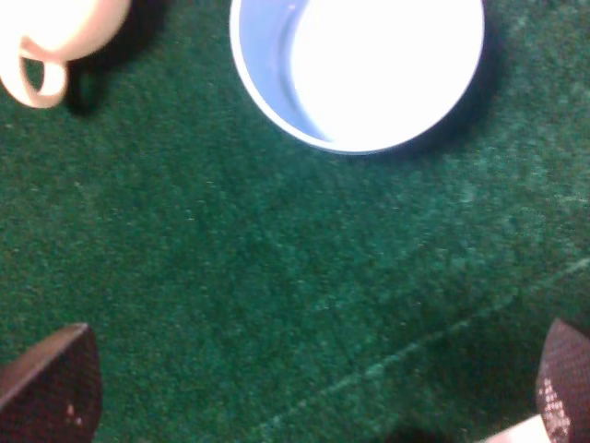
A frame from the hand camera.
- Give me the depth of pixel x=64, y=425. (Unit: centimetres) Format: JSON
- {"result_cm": 10.8}
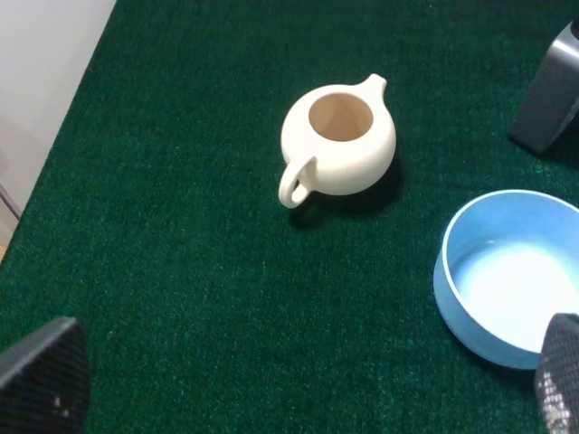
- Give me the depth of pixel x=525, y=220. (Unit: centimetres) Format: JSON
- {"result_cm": 37.6}
